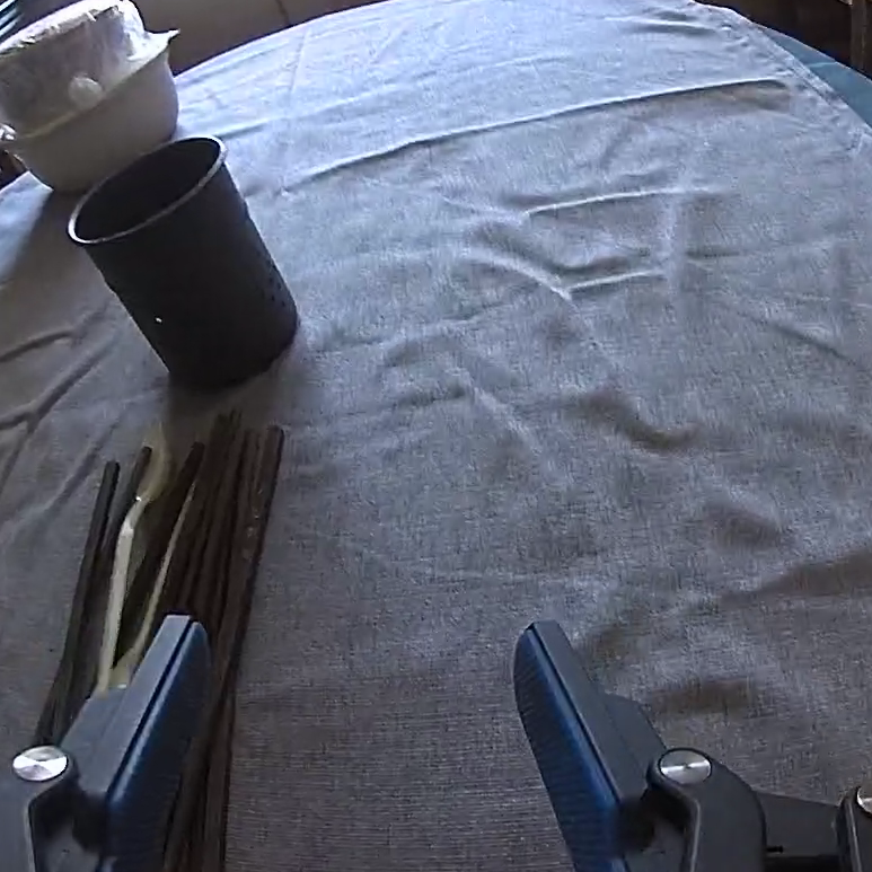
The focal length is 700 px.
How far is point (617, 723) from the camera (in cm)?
8.4
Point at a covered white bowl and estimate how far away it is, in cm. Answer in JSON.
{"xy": [82, 107], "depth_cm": 48.9}
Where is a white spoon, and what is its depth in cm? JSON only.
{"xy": [125, 566], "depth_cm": 27.5}
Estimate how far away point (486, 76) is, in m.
0.478
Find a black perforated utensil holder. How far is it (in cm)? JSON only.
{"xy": [185, 264], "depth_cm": 28.6}
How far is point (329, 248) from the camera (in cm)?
38.8
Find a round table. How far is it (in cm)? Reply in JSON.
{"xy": [565, 355], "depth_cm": 28.8}
